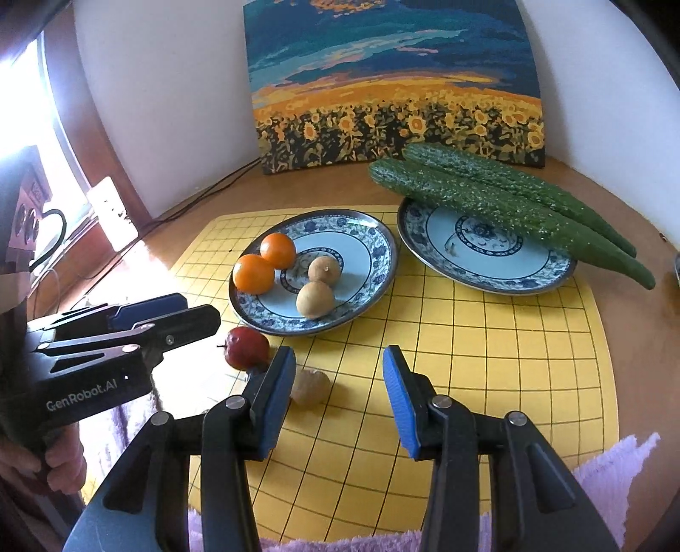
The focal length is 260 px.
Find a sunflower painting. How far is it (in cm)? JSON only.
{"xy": [395, 85], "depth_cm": 30.5}
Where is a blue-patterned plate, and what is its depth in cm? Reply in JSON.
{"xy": [374, 246], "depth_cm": 22.4}
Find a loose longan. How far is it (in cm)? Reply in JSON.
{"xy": [313, 387], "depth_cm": 13.8}
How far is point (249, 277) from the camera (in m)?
0.198
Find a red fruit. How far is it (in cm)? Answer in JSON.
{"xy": [246, 347], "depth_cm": 15.6}
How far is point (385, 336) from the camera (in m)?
0.172
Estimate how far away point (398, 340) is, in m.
0.168
